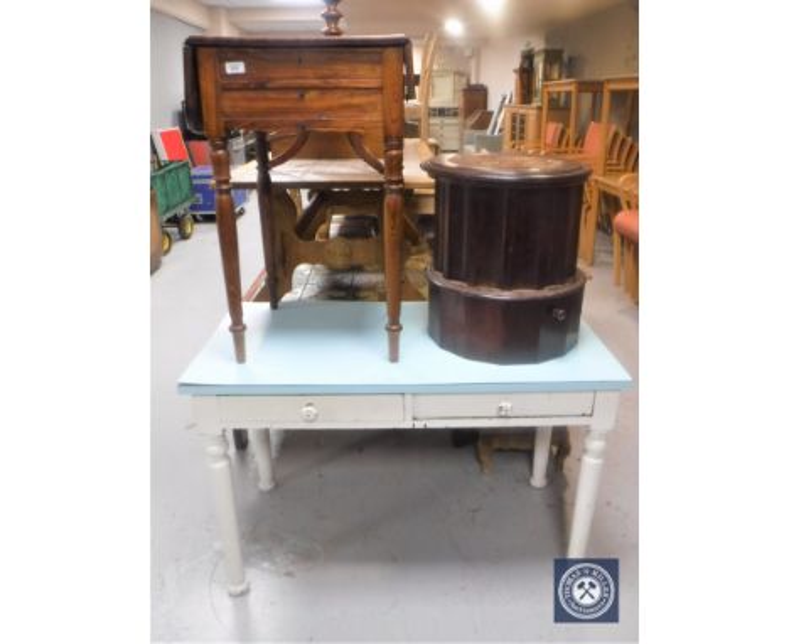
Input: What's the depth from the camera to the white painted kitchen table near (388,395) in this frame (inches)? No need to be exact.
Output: Its depth is about 73 inches.
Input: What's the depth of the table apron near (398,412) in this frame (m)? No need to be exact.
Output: Around 1.87 metres.
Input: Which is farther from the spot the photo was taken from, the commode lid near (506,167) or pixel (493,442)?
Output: My answer is pixel (493,442).
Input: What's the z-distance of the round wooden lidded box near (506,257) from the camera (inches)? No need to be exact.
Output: Approximately 73 inches.
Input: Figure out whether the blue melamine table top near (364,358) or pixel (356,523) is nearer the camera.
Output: The blue melamine table top near (364,358) is closer.
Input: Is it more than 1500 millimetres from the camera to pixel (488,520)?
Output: Yes
